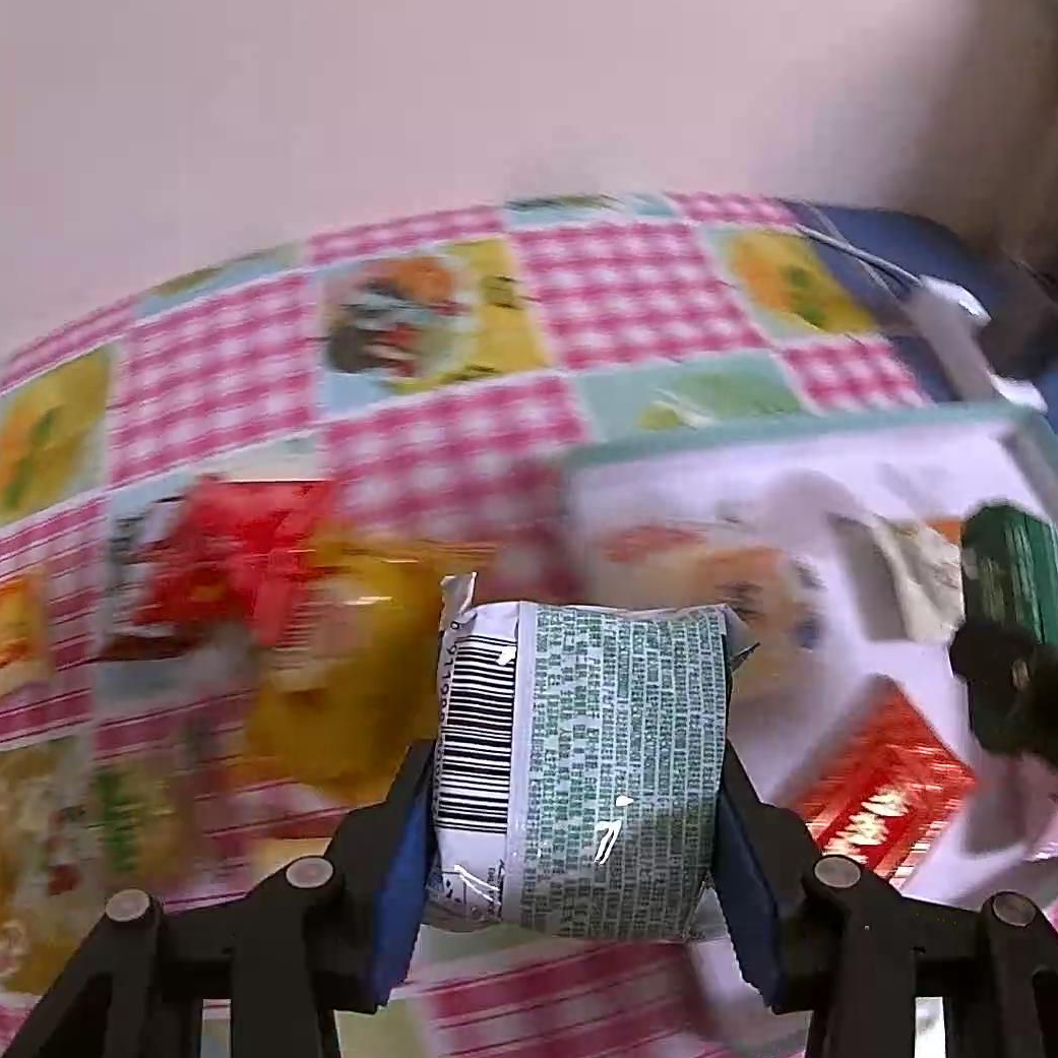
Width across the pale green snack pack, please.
around 4.7 cm

